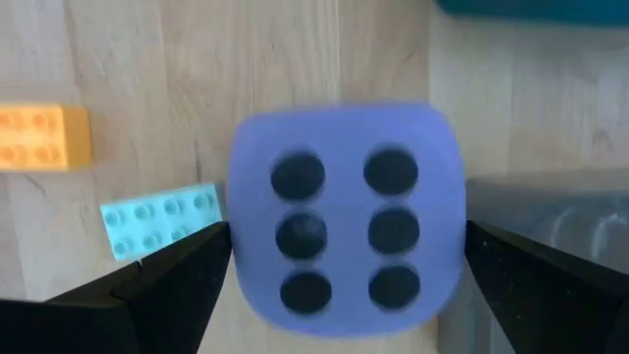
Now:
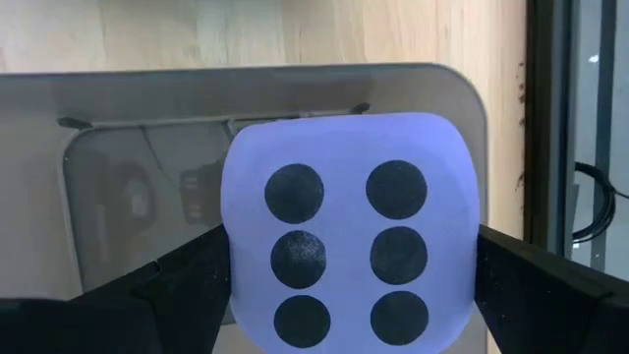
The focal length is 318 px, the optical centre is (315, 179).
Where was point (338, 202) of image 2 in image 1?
moved
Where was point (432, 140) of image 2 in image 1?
moved
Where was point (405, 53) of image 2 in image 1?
out of view
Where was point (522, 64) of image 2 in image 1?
out of view
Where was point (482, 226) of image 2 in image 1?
on the gripper
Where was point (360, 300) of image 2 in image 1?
moved
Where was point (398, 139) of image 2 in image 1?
moved
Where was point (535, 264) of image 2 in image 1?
on the gripper
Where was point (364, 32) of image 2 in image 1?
out of view
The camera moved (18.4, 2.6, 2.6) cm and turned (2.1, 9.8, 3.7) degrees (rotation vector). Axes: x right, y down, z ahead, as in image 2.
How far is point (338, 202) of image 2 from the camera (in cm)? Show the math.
Match in image 1: it moved, so can't triangulate
Estimated depth ~ 8.7 cm
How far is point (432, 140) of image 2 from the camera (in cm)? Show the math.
Match in image 1: it moved, so can't triangulate
Estimated depth ~ 8.6 cm
